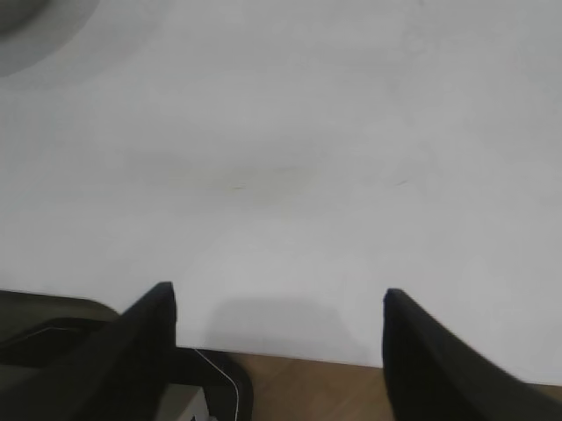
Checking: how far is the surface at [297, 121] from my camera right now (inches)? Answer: Depth: 12.7 in.
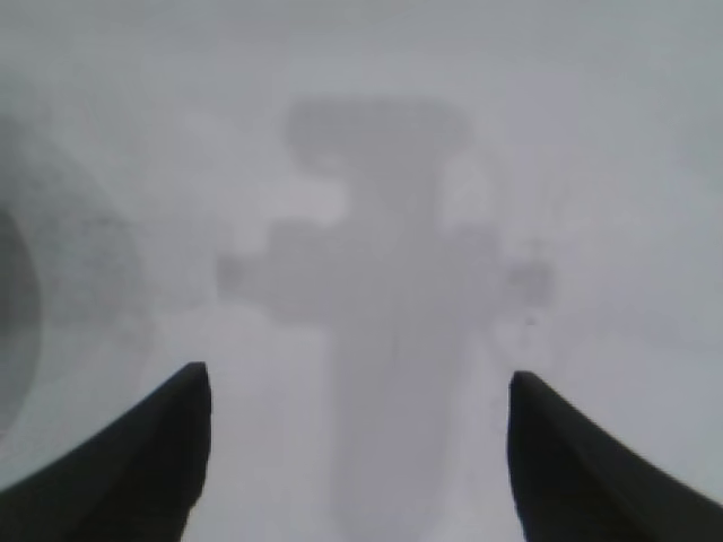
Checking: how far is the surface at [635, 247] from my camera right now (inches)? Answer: Depth: 10.7 in.
